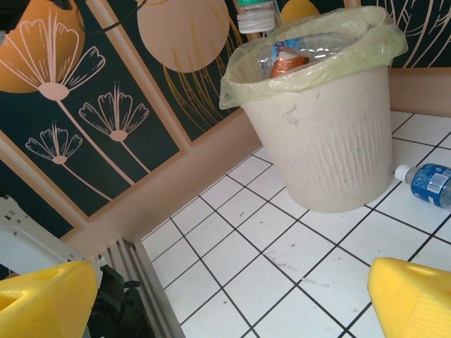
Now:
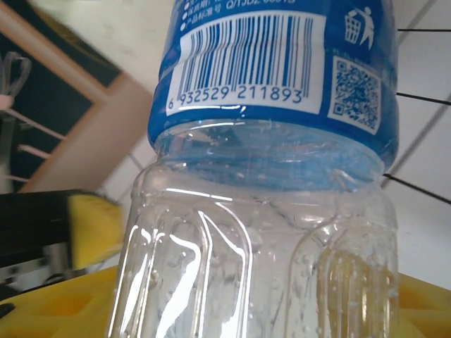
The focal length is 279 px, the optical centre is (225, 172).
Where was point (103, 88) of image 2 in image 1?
[190, 140]
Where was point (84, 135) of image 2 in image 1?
[165, 173]
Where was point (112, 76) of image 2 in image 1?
[198, 133]
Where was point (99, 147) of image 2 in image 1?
[172, 185]
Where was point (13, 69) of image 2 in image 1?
[137, 114]
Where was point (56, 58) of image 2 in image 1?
[166, 112]
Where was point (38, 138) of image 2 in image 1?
[132, 168]
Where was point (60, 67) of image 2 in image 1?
[167, 120]
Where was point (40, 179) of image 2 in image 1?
[121, 201]
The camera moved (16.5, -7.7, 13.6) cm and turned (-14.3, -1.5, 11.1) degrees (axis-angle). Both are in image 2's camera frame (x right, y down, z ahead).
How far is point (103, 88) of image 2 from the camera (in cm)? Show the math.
Same point in image 1: (190, 140)
Lens distortion: small
Corrected for the turn = (190, 140) rotated by (14.3, 1.5, -11.1) degrees = (183, 74)
Parallax in x = 183 - 103 = 80 px
Pixels from centre = 183 - 225 = -42 px
Depth = (focal length · move right - pixels from centre · move ahead) / parallax = (279 · 16.5 - (-42) · 13.6) / 80 = (4603.5 - (-571.2)) / 80 = 5174.7 / 80 = 64.7 cm
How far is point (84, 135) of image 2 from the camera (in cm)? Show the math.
Same point in image 1: (165, 173)
Lens distortion: small
Corrected for the turn = (165, 173) rotated by (14.3, 1.5, -11.1) degrees = (166, 114)
Parallax in x = 166 - 84 = 82 px
Pixels from centre = 166 - 225 = -59 px
Depth = (focal length · move right - pixels from centre · move ahead) / parallax = (279 · 16.5 - (-59) · 13.6) / 82 = (4603.5 - (-802.4)) / 82 = 5405.9 / 82 = 65.9 cm
